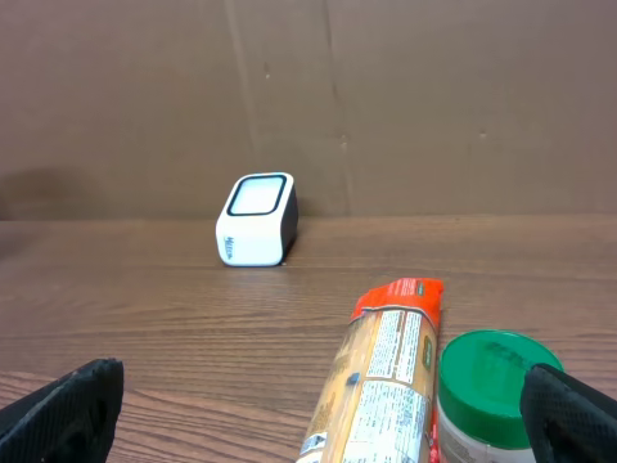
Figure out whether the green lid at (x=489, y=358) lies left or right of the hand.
right

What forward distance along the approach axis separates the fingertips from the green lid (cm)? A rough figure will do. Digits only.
11

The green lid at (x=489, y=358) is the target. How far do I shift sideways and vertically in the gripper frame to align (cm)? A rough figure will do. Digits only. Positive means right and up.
[9, -9]

